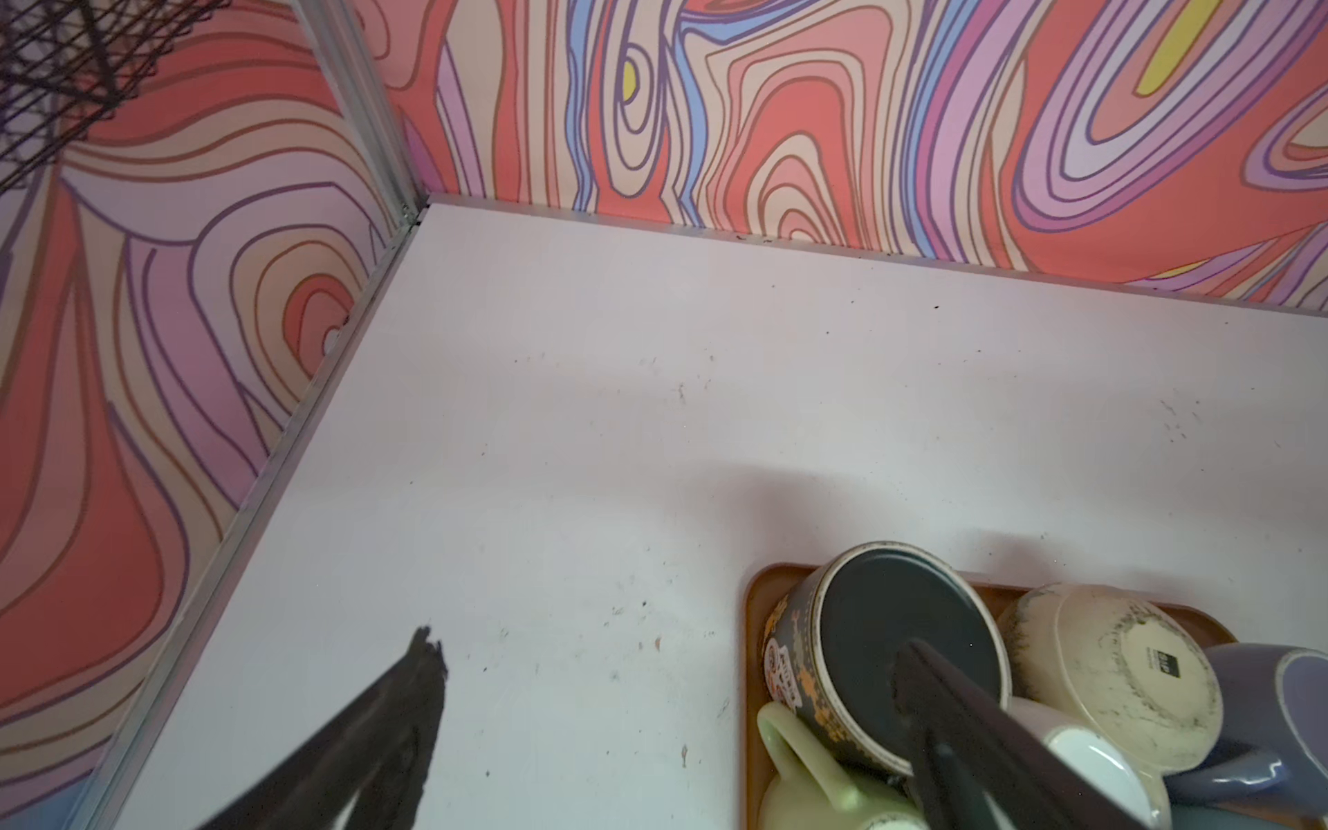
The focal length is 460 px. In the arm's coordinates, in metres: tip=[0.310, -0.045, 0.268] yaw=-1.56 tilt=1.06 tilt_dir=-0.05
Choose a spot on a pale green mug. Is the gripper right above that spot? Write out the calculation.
Pale green mug: pixel (818, 797)
Spot straight below the gripper: (624, 718)
Gap right in the image: about 0.100 m
Gap up in the image: about -0.035 m
Image right, in the arm's axes = (cos(yaw), sin(yaw)) = (cos(-1.56), sin(-1.56)) = (0.011, -1.000)
Image up, in the arm's axes = (-sin(yaw), cos(yaw)) = (1.000, 0.011)
Move = gap right * image right + gap up * image up = 0.100 * (0.011, -1.000) + (-0.035) * (1.000, 0.011) = (-0.034, -0.100) m
New position = tip + move = (0.310, -0.045) + (-0.034, -0.100) = (0.276, -0.145) m
Distance to move = sqrt((-0.034)^2 + (-0.100)^2) = 0.106 m
Lined up (within 0.02 m)? 0.106 >= 0.02, so no
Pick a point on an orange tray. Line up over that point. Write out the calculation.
Orange tray: pixel (754, 609)
Spot straight below the gripper: (624, 718)
Gap right in the image: about 0.092 m
Gap up in the image: about 0.063 m
Image right, in the arm's axes = (cos(yaw), sin(yaw)) = (cos(-1.56), sin(-1.56)) = (0.011, -1.000)
Image up, in the arm's axes = (-sin(yaw), cos(yaw)) = (1.000, 0.011)
Move = gap right * image right + gap up * image up = 0.092 * (0.011, -1.000) + 0.063 * (1.000, 0.011) = (0.064, -0.091) m
New position = tip + move = (0.310, -0.045) + (0.064, -0.091) = (0.374, -0.136) m
Distance to move = sqrt(0.064^2 + (-0.091)^2) = 0.111 m
Lined up to begin with (within 0.02 m)? 0.111 >= 0.02, so no
